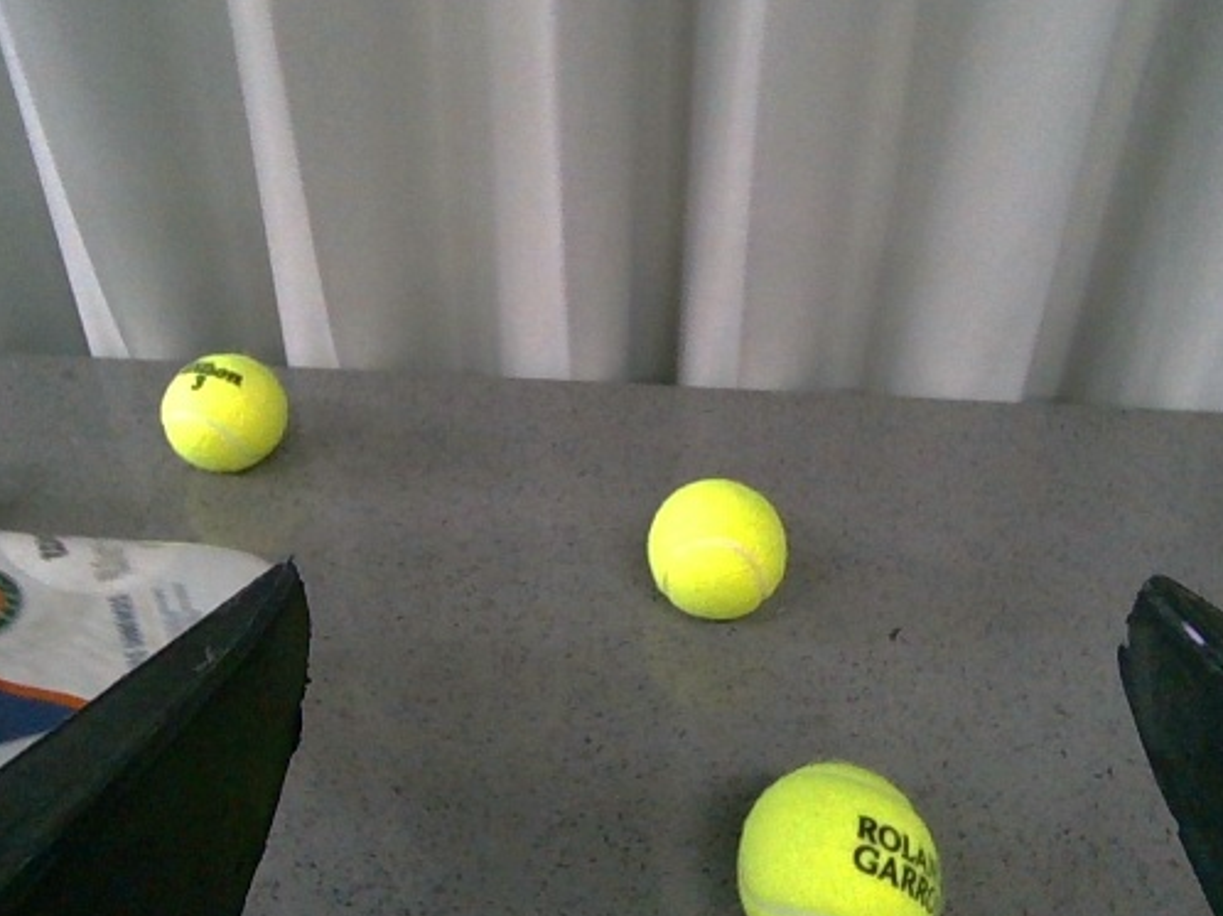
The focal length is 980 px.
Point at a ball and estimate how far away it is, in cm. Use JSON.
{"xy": [841, 868], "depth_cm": 30.3}
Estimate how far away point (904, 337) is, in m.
0.683
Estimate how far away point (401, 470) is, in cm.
59.2
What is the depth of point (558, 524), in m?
0.549
